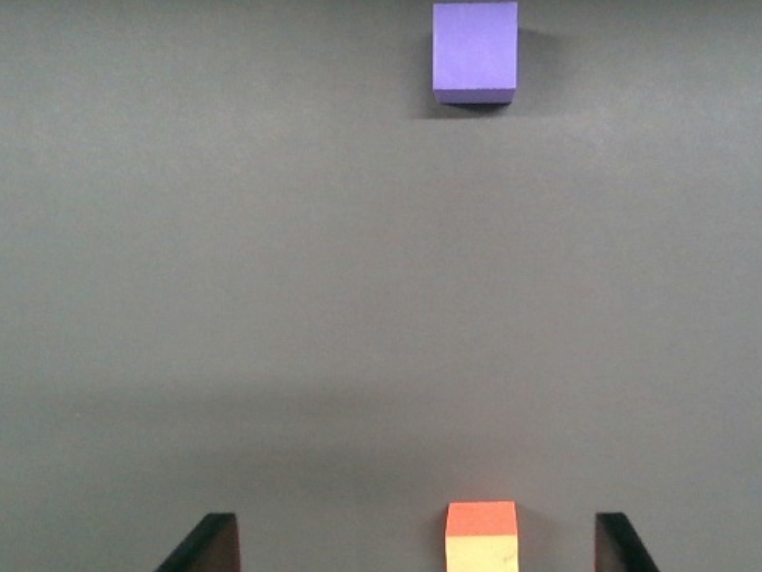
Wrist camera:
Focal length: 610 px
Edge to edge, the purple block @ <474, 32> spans 62 millimetres.
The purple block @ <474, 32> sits 448 millimetres from the camera.
